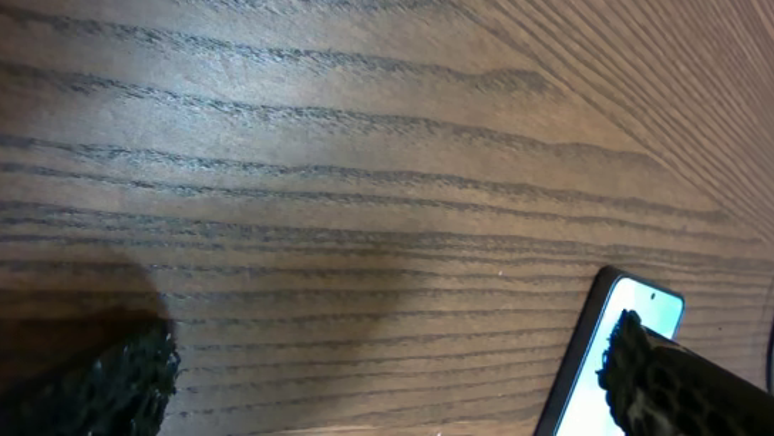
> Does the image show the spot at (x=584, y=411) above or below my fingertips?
In the image, the spot at (x=584, y=411) is below the fingertips.
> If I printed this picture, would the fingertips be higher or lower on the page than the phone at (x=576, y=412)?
The fingertips are higher in the picture.
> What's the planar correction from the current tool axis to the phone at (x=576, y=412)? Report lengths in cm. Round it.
Go 8 centimetres to the right and 10 centimetres down.
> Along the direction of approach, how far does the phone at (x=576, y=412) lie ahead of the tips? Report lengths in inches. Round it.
That'd be 2 inches.
